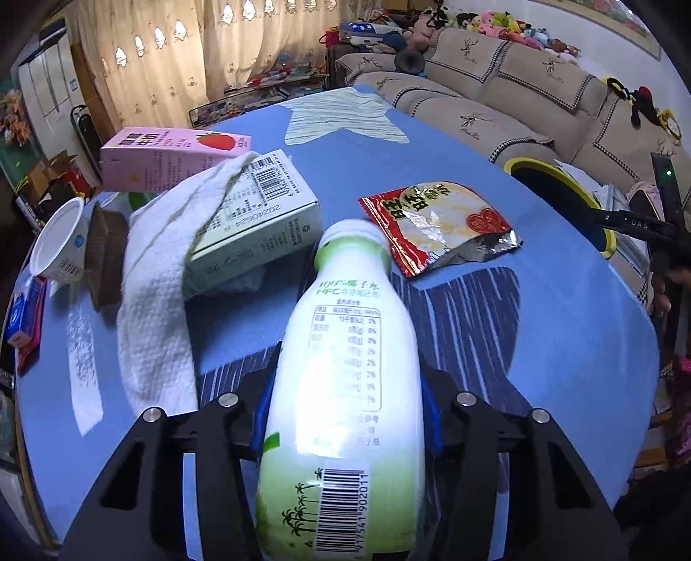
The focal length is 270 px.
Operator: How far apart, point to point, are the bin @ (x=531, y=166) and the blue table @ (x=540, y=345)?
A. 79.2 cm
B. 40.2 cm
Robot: B. 40.2 cm
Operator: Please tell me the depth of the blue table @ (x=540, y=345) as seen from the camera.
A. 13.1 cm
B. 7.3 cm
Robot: A. 13.1 cm
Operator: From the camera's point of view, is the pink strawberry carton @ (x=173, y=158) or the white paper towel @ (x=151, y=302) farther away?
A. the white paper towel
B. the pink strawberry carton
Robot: B. the pink strawberry carton
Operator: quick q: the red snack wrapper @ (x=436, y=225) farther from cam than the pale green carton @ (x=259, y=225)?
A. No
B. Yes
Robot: B. Yes
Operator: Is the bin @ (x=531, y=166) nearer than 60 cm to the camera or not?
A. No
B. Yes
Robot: B. Yes
